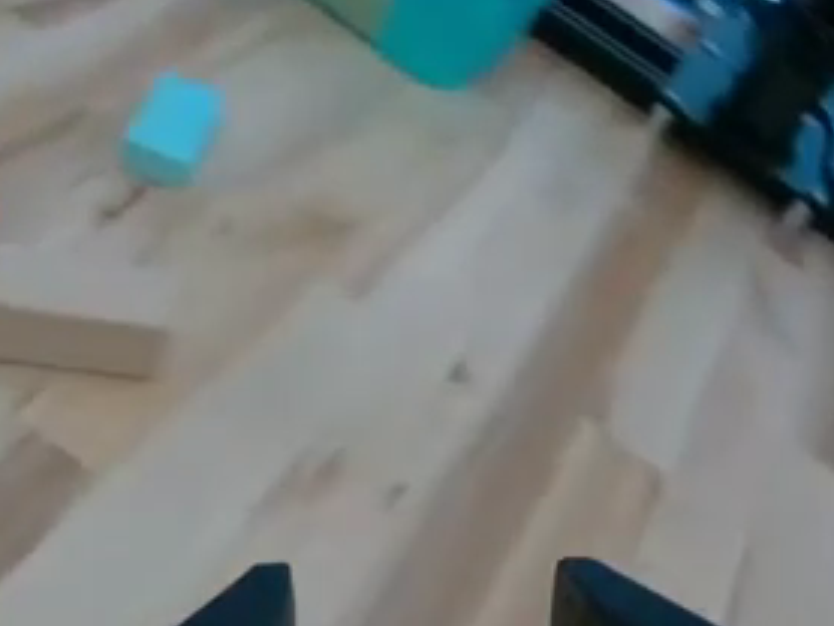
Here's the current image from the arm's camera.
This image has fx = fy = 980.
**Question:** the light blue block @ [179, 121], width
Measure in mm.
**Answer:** 33 mm

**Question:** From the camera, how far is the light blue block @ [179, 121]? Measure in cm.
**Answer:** 43.1 cm

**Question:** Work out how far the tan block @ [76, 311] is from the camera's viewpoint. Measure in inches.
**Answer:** 13.0 in

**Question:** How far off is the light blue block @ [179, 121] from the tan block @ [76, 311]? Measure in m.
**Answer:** 0.141 m

